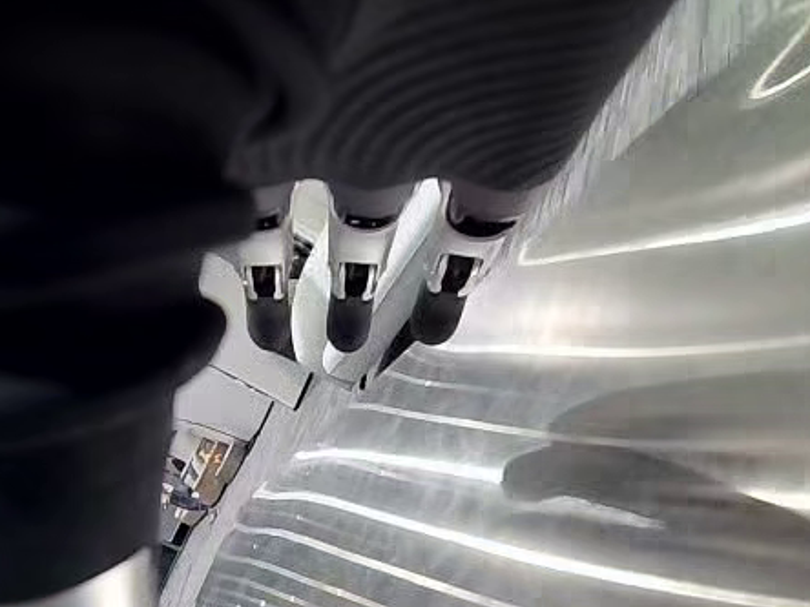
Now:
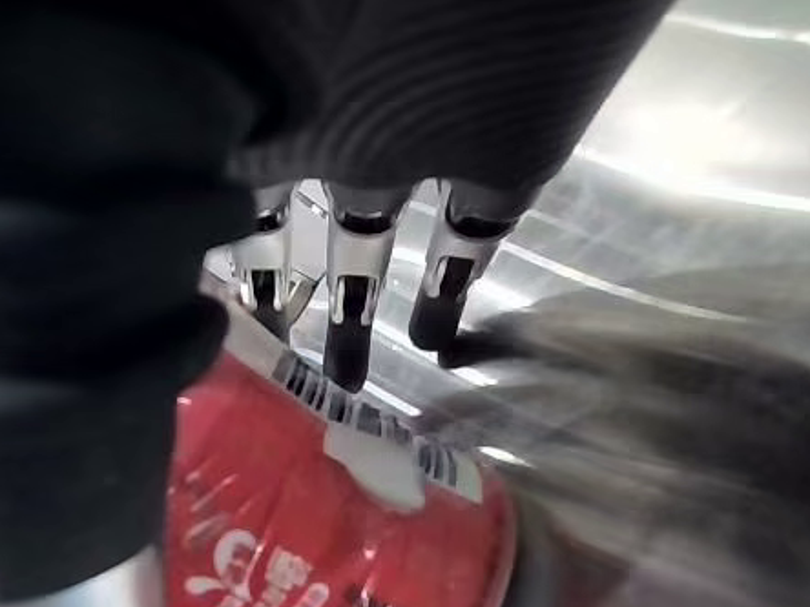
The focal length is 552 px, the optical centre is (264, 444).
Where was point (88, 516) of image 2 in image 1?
on the gripper
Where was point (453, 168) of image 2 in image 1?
on the gripper
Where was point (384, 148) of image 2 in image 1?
on the gripper
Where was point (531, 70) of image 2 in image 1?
on the gripper
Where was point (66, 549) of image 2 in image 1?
on the gripper
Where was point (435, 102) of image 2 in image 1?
on the gripper
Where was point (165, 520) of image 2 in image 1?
on the gripper
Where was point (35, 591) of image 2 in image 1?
on the gripper
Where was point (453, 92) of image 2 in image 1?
on the gripper
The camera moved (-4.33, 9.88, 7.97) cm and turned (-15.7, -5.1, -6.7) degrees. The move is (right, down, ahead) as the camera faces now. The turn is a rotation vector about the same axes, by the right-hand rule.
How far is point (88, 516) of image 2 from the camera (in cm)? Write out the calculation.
Same point in image 1: it moves with the camera, so can't triangulate
Estimated depth ≈ 6.2 cm
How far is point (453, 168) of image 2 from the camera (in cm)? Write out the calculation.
Same point in image 1: it moves with the camera, so can't triangulate
Estimated depth ≈ 7.7 cm
